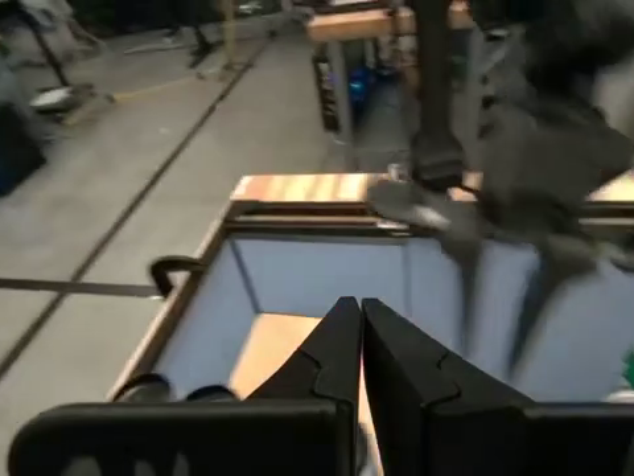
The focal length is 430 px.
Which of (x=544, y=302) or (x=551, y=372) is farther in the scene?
(x=551, y=372)

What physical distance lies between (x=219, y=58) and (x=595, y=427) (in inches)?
191.19

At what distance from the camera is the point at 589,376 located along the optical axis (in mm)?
476

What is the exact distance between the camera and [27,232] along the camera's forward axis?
2447mm

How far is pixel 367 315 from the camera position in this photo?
9.3 centimetres

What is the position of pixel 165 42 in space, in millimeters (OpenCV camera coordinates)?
(-1715, -2209, 4843)

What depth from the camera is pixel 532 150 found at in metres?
0.223

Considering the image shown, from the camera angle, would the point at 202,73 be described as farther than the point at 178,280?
Yes

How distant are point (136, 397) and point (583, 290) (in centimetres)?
55.5

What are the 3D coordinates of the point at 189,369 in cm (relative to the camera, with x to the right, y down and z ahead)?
(-17.1, 17.6, 57.0)

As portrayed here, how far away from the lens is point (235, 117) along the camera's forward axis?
3258mm

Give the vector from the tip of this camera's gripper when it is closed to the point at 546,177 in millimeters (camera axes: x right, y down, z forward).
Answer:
(111, -52, 116)

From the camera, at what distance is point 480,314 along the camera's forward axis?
0.569 metres

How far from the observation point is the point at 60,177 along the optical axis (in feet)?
9.662

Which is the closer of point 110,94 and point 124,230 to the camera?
point 124,230

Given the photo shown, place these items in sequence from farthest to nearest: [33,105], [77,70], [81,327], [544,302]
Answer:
[77,70] → [33,105] → [81,327] → [544,302]

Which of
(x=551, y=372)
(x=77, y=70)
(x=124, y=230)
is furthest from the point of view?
(x=77, y=70)

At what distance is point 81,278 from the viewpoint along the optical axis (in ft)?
6.696

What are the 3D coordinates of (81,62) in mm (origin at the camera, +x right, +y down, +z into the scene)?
(-2596, -1927, 4689)

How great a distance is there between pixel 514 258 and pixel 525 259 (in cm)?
1.4

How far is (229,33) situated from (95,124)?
1.871m

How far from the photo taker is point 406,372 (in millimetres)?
67

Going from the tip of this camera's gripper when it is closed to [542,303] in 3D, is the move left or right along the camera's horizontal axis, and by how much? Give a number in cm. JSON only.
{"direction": "right", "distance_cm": 11.5}

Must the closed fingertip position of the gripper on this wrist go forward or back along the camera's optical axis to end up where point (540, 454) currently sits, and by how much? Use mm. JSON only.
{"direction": "back", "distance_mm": 74}

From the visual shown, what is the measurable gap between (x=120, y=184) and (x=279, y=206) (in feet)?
7.389

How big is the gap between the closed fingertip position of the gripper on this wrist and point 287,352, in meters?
0.425

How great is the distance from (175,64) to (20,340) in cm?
352.4
